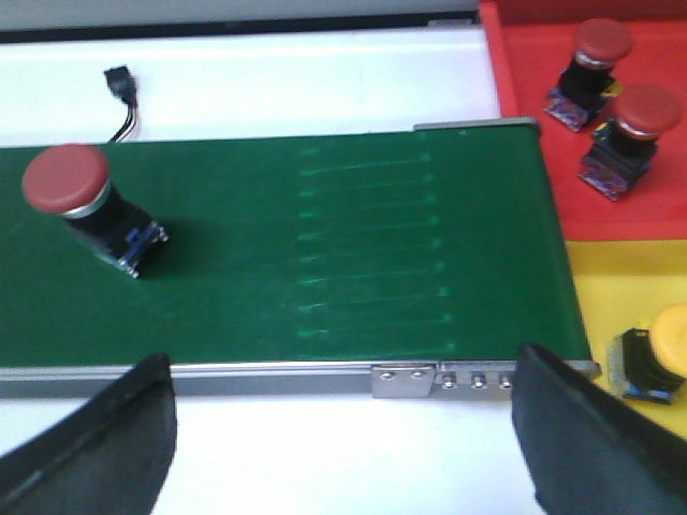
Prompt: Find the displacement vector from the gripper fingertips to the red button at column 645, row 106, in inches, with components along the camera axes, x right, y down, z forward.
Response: [7.1, -4.5, 7.9]

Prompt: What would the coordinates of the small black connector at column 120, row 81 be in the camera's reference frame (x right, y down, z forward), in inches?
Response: [-7.2, -5.4, 17.5]

